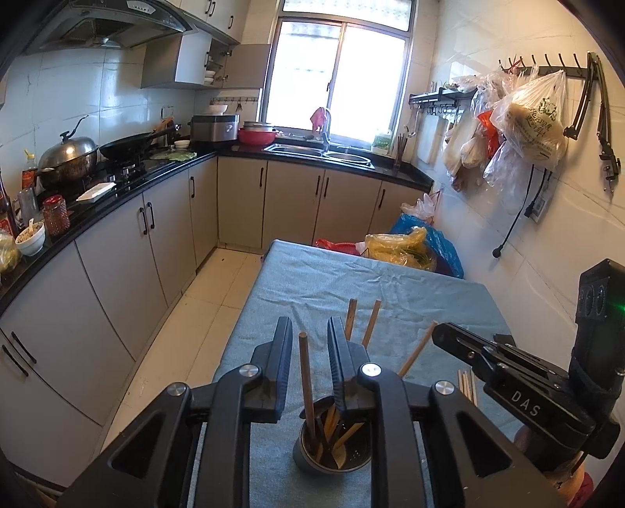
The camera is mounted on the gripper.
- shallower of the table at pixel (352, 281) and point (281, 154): The table at pixel (352, 281).
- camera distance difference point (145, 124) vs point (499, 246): 47.2 cm.
